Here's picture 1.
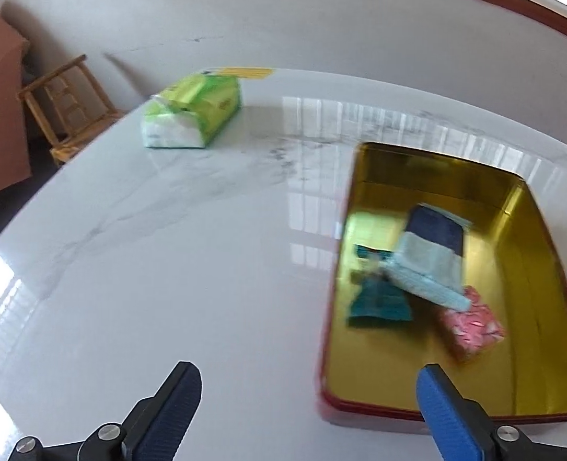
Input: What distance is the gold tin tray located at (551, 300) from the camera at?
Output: 7.0 inches
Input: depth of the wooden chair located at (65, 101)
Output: 47.5 inches
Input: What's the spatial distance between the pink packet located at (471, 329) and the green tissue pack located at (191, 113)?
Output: 14.5 inches
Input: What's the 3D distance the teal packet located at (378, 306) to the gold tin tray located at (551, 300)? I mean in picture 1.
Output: 5.6 inches
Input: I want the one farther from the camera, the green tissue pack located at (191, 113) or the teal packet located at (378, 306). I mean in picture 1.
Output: The green tissue pack
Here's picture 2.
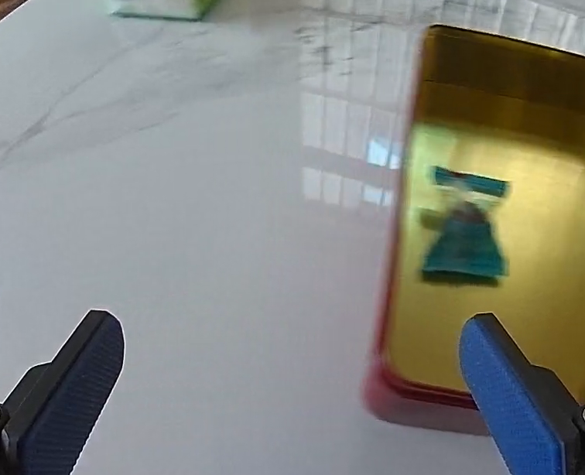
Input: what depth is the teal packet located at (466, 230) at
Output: 8.7 inches
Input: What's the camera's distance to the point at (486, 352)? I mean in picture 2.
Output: 3.6 inches
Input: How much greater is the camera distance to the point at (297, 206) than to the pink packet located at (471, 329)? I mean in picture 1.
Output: 5.0 inches
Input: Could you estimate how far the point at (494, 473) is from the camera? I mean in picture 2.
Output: 6.9 inches
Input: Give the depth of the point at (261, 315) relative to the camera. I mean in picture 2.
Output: 8.8 inches
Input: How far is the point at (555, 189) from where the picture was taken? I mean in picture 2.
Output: 10.3 inches
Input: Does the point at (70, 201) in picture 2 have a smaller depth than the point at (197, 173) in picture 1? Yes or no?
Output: Yes
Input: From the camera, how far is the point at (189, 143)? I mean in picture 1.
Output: 15.2 inches
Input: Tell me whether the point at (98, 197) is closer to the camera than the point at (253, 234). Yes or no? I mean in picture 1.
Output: No
